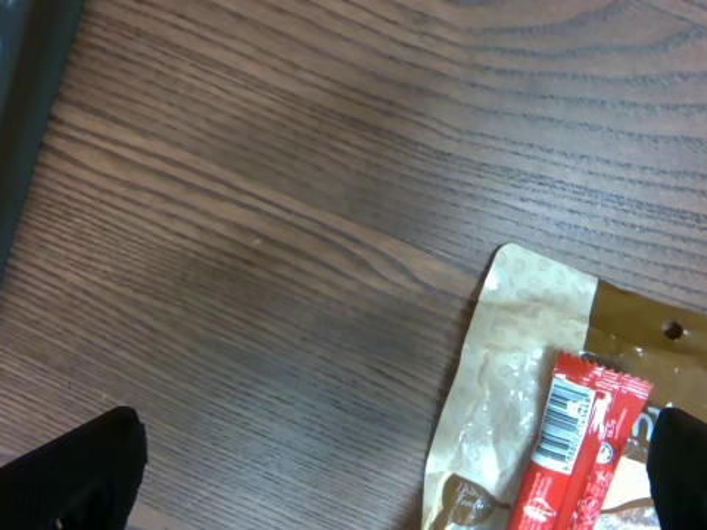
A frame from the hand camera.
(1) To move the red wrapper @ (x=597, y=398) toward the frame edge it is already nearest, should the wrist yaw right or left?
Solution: left
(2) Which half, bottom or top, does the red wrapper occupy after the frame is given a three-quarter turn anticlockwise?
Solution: bottom
